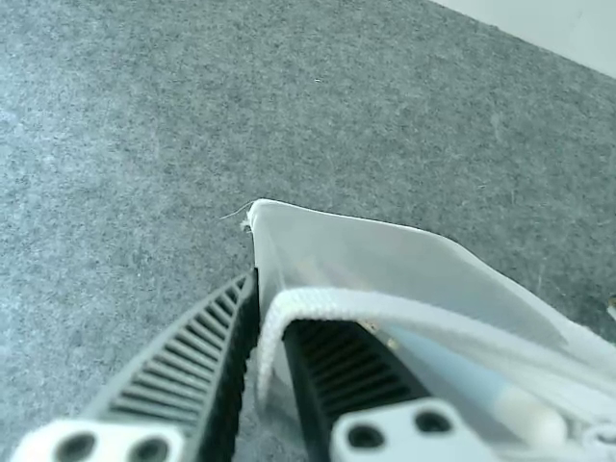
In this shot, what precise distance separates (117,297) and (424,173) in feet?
0.83

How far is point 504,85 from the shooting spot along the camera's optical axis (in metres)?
0.43

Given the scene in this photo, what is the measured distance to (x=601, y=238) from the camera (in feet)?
1.21

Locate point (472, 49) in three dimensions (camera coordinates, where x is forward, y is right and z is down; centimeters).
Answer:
(43.9, 16.5, -18.5)

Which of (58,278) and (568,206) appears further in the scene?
(568,206)

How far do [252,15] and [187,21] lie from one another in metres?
0.06

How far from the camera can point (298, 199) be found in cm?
33.6

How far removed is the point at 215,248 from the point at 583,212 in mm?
313

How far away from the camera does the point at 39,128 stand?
327 mm

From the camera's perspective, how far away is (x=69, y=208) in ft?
1.00

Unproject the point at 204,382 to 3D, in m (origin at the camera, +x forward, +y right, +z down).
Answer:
(0.092, -0.022, 0.031)

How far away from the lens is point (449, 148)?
0.38 meters

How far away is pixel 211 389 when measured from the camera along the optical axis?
89 mm

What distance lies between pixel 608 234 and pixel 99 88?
1.439 ft

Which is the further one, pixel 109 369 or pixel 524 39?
pixel 524 39

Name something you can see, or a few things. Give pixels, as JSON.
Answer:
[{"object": "white pouch", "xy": [385, 261]}]

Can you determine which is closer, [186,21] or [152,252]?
[152,252]

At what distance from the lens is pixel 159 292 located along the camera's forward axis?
0.951 feet
